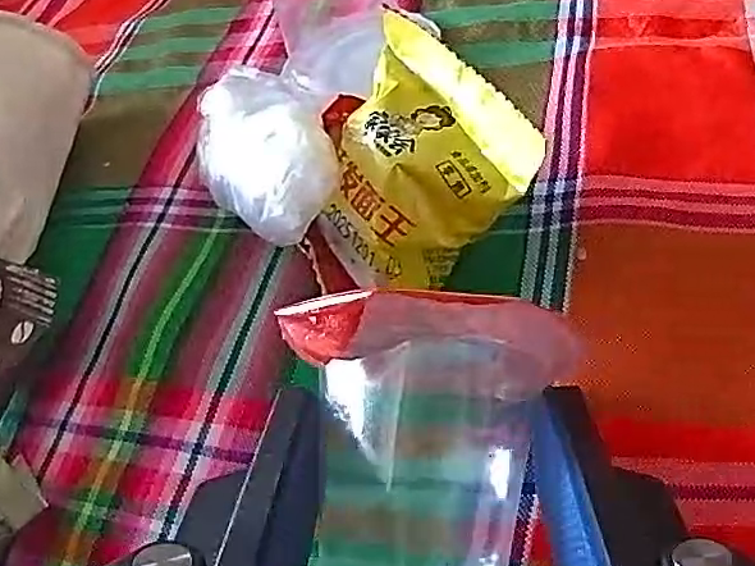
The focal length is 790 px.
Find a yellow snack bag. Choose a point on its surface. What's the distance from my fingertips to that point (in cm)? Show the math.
Where the fingertips would meet: pixel (428, 435), depth ≈ 12.9 cm
Yellow snack bag: pixel (438, 150), depth ≈ 14.6 cm
Ahead = object depth − fingertip depth = 14.6 − 12.9 = 1.7 cm
Right of the fingertips ≈ 0.2 cm
Down from the fingertips ≈ -4.9 cm
Total distance = √(ahead² + right² + down²) = √(1.7² + 0.2² + (-4.9)²) = 5.2 cm
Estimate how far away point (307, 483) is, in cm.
10.2
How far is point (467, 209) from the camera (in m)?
0.14
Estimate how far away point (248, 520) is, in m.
0.09
